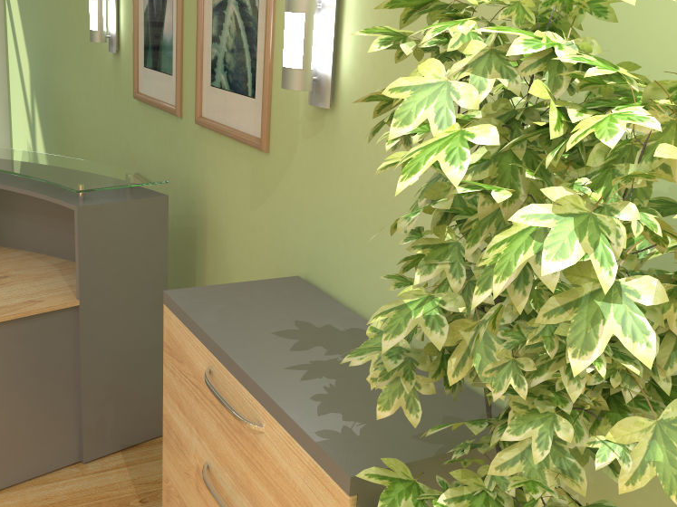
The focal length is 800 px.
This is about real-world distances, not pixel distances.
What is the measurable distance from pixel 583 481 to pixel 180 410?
1.46 meters

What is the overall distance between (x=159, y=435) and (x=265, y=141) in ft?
4.78

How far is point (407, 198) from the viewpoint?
2.11 m

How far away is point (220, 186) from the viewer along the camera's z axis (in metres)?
3.24

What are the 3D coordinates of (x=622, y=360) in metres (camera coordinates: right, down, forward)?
(0.35, 0.13, 1.00)

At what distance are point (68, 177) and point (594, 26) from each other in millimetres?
2208

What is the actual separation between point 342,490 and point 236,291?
1035 millimetres

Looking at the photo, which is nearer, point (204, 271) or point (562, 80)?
point (562, 80)

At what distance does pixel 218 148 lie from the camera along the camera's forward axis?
3220 mm

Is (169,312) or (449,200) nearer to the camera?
(449,200)

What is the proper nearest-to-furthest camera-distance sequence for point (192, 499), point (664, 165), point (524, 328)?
point (664, 165) < point (524, 328) < point (192, 499)

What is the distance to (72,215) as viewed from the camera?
3.42 m

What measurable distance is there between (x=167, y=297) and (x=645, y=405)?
62.1 inches

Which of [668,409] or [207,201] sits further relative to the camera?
[207,201]

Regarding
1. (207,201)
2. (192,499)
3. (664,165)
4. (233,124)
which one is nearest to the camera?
(664,165)

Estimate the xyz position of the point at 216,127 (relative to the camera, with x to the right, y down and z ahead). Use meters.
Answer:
(-0.48, -0.50, 3.16)

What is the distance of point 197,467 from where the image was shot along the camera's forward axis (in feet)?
7.54

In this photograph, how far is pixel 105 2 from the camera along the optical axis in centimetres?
427

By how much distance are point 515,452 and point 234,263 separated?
2107 mm

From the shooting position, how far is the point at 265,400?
1834 millimetres

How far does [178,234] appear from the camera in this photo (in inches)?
148

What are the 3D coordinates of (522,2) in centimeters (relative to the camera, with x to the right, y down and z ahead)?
(23, -32, 103)

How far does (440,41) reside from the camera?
1413 mm
